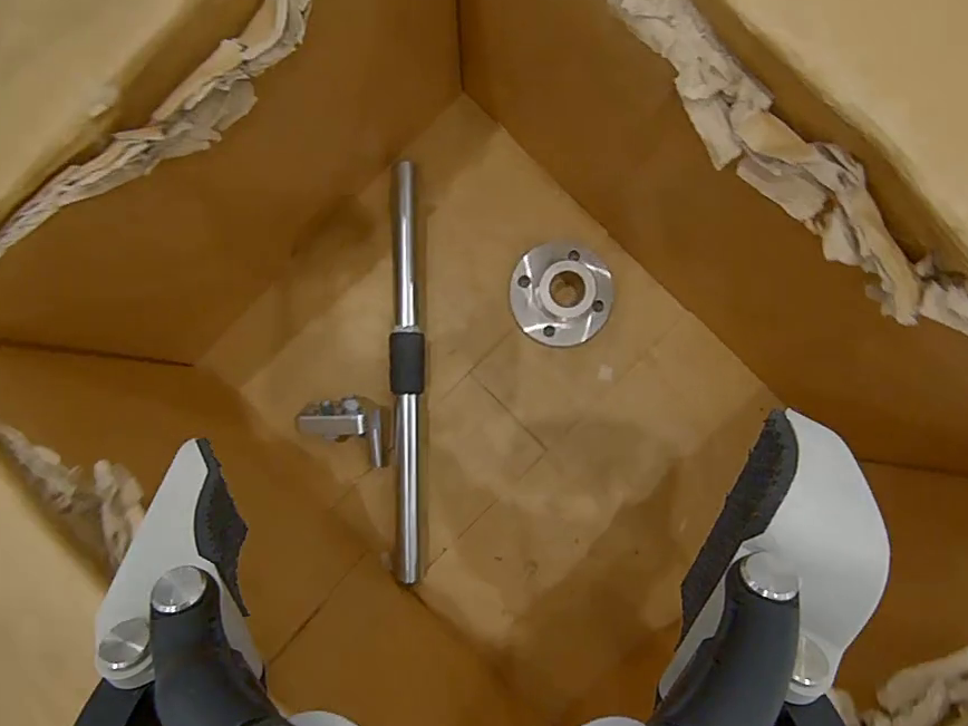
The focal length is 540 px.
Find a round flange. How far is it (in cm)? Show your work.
Location: (562, 293)
Endpoints: (511, 276), (609, 315)
Apparent span = sqrt((609 - 511)**2 + (315 - 276)**2) = 105 px
Physical span ~ 5.8 cm
Distance = focal length * physical span / apparent span = 540 * 5.8 / 105 = 29.8 cm
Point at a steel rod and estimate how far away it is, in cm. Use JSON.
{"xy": [409, 370], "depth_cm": 28.6}
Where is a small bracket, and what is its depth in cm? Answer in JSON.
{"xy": [344, 423], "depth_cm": 28.4}
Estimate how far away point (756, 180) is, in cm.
17.2
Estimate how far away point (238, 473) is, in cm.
25.0
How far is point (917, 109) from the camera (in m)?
0.139
